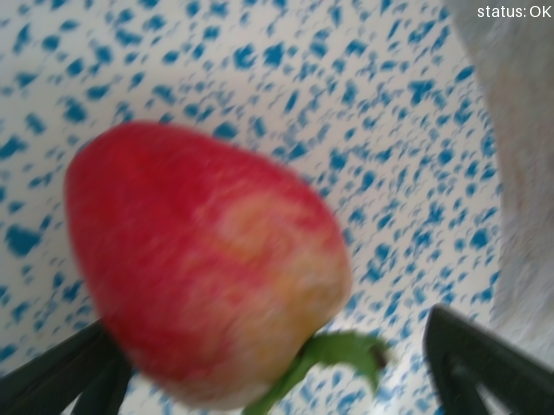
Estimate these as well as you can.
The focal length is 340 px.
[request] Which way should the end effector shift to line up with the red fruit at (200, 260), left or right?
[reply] To center on the red fruit at (200, 260), the arm must translate left.
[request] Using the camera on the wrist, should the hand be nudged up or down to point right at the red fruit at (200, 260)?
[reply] To point straight at the red fruit at (200, 260), the robot's hand shifts in its camera picture up.
